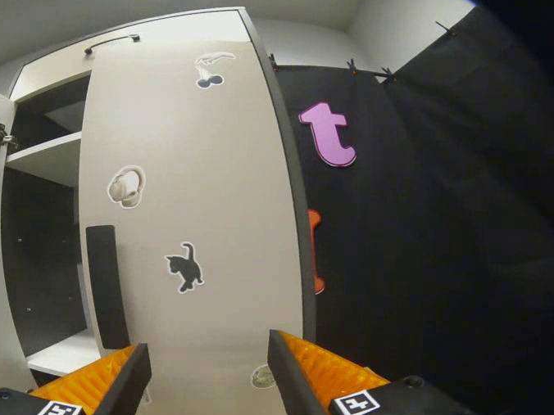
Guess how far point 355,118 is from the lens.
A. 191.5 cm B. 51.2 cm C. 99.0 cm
C. 99.0 cm
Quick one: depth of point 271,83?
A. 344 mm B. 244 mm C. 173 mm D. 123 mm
A. 344 mm
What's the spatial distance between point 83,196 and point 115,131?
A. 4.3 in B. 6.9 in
A. 4.3 in
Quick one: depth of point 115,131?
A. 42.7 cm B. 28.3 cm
B. 28.3 cm
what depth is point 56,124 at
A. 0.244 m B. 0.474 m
B. 0.474 m
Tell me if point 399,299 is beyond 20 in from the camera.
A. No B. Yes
B. Yes
